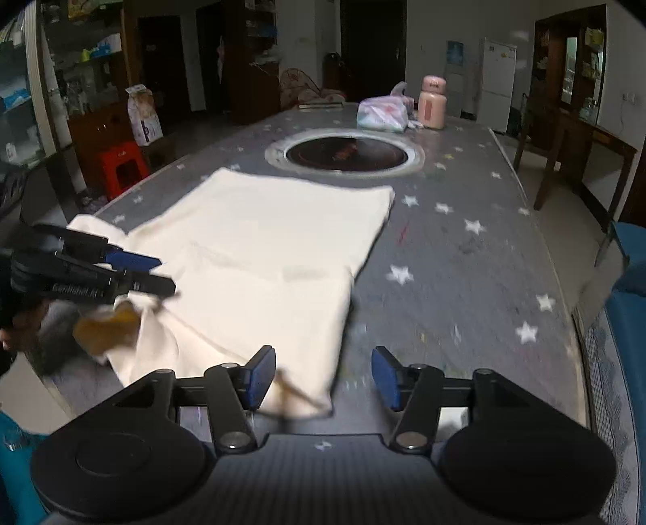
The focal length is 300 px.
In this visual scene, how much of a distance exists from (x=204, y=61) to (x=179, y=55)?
0.544 metres

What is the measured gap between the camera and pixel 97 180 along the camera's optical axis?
1.546m

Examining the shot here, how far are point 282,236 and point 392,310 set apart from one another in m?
0.141

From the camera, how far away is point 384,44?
11.401 feet

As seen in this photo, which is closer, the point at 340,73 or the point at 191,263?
the point at 191,263

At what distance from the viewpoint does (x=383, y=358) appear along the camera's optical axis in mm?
117

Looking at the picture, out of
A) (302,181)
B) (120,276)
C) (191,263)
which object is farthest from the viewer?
(302,181)

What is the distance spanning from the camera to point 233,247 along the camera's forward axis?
299 mm

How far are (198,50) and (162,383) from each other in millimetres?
5372

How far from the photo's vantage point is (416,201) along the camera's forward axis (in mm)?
381

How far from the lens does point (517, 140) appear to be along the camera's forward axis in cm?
323.2

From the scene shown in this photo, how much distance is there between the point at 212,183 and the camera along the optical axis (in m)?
0.418

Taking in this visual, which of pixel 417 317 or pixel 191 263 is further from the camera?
pixel 191 263

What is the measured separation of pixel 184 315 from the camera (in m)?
0.223

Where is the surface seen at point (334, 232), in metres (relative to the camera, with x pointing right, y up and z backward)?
(0.012, 0.050, -0.312)

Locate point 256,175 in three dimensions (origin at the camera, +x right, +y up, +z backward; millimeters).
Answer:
(-107, 168, -458)

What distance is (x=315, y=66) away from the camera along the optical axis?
3.374 m

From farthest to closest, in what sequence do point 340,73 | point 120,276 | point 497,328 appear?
1. point 340,73
2. point 497,328
3. point 120,276

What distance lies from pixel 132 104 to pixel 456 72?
4225 mm

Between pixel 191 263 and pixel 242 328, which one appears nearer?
pixel 242 328

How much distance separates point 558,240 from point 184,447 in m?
2.135

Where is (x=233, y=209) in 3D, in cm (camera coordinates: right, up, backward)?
(-11.2, 8.8, -36.0)

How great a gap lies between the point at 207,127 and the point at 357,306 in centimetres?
430.5
